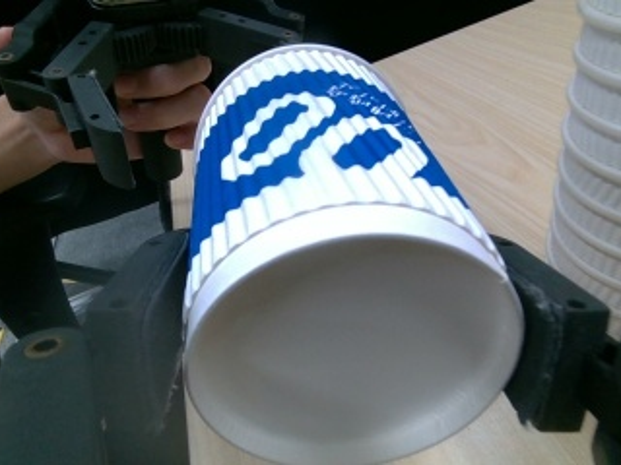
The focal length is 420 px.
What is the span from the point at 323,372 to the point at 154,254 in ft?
0.13

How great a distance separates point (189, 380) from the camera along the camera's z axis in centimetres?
7.0

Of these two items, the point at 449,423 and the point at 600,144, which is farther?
the point at 600,144

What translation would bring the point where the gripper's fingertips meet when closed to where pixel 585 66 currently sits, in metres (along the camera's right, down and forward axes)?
(0.084, -0.061, 0.024)

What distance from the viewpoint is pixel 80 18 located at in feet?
0.57

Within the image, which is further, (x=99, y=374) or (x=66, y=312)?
(x=66, y=312)

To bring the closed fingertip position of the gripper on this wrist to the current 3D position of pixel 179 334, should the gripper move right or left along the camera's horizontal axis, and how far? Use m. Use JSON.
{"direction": "left", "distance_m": 0.027}

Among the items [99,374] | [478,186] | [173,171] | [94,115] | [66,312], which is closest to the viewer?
[99,374]

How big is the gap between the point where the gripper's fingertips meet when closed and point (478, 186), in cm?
21.5

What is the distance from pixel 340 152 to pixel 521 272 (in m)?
0.04

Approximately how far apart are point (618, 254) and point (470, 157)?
0.597ft

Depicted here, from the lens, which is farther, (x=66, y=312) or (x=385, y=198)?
(x=66, y=312)

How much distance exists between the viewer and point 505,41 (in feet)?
1.51

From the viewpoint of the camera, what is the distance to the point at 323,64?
0.10 metres

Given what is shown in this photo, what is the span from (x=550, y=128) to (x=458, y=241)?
310 millimetres

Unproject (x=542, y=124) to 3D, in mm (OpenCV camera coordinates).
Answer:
(175, -81, 327)

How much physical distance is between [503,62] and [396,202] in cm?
43.3

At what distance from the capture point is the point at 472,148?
328 millimetres

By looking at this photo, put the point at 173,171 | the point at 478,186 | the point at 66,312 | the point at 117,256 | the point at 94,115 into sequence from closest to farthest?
the point at 94,115 < the point at 173,171 < the point at 478,186 < the point at 66,312 < the point at 117,256

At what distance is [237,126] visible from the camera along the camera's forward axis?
0.09 m

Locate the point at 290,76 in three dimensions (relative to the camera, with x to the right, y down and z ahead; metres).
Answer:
(-0.005, -0.036, 0.098)

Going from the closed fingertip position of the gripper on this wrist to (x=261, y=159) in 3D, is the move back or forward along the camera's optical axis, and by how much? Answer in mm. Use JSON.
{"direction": "back", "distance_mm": 34}

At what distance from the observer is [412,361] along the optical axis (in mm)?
78

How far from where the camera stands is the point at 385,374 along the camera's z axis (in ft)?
0.26

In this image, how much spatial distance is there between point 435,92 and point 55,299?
44.5cm

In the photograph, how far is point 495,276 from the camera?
6.8cm

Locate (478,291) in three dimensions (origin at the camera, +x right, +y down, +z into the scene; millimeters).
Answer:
(27, 10, 71)
